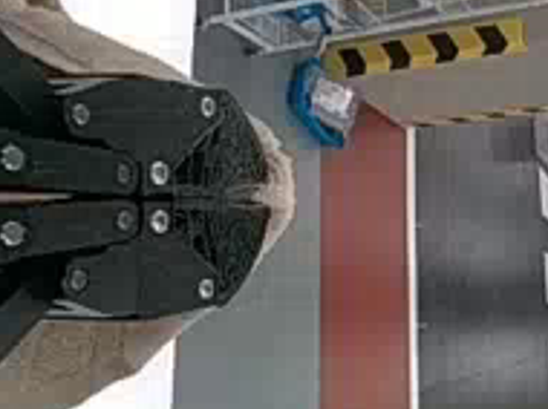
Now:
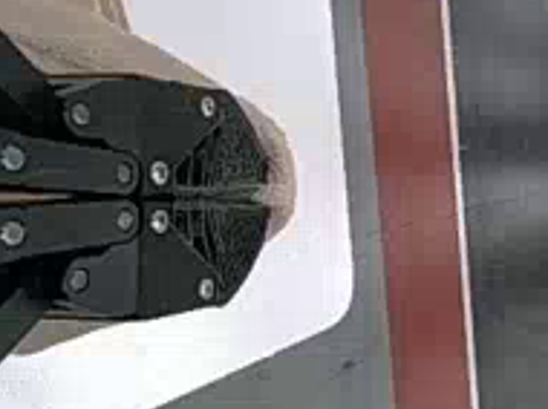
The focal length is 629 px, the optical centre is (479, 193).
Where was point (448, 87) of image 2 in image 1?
[409, 264]
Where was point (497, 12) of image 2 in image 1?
[467, 188]
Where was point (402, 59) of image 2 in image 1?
[361, 239]
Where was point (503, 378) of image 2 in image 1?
out of view
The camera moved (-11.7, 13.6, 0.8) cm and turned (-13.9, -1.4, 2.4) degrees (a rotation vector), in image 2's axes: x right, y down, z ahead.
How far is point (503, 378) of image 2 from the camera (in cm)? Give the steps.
In image 1: out of view, so can't triangulate
Depth ≈ 373.3 cm
